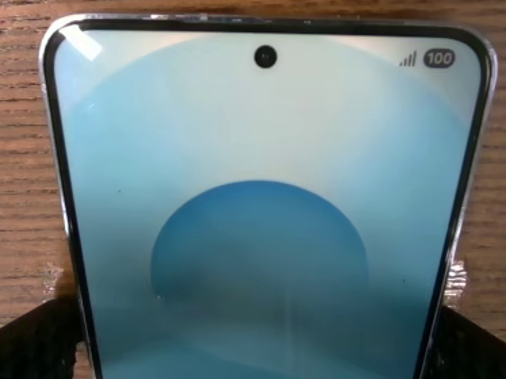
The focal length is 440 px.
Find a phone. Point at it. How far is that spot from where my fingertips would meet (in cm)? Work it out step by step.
Where the fingertips would meet: pixel (249, 325), depth: about 9.5 cm
Phone: pixel (267, 137), depth: about 7.1 cm
Ahead = object depth - fingertip depth = 7.1 - 9.5 = -2.4 cm
Right of the fingertips: about 0.3 cm
Down from the fingertips: about -3.9 cm
Straight-line distance = sqrt(ahead^2 + right^2 + down^2) = sqrt((-2.4)^2 + 0.3^2 + (-3.9)^2) = 4.6 cm
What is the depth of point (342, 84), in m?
0.068
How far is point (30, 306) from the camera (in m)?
0.098
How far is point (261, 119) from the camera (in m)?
0.070
